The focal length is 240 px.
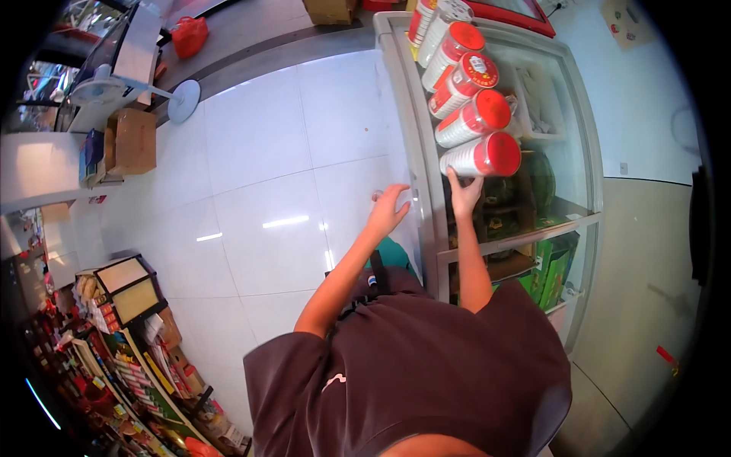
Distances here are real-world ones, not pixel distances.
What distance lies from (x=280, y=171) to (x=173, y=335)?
6.231ft

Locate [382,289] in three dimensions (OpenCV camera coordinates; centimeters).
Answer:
(7.3, 15.2, 55.0)

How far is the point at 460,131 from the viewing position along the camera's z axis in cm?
47.5

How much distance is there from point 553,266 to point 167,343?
2.88m

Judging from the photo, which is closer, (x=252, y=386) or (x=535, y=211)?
(x=252, y=386)

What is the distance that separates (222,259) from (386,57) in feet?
5.44

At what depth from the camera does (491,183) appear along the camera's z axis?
0.81 m

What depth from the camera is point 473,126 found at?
0.42 m

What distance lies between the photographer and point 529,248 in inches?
32.57

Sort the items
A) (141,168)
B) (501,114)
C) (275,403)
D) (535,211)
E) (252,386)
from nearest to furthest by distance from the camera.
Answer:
(275,403), (252,386), (501,114), (535,211), (141,168)

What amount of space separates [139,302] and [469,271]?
2.46m

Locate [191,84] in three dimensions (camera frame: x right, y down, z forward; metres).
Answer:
(-1.298, -1.157, 1.304)

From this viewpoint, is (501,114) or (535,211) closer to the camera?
(501,114)

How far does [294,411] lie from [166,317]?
224.5 centimetres

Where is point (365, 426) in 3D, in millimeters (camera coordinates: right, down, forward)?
(13, 190, 163)

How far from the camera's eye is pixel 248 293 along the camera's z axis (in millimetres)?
1564

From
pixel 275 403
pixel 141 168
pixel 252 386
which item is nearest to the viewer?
pixel 275 403

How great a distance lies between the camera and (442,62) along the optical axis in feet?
1.43

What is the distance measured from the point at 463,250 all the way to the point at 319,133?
3.998 feet

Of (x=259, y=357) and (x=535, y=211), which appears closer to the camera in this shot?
(x=259, y=357)

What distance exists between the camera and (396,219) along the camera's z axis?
53.2 centimetres

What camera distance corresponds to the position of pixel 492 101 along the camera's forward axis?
343mm

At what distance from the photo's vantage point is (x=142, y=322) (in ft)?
4.23
